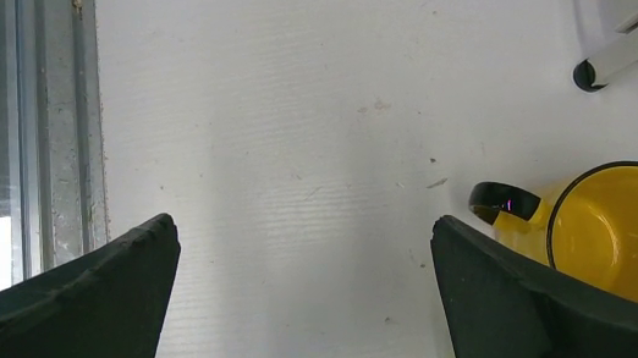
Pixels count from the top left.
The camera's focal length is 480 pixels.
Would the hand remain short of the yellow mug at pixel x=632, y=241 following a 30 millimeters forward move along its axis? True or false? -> true
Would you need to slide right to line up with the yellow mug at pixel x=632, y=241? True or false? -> true
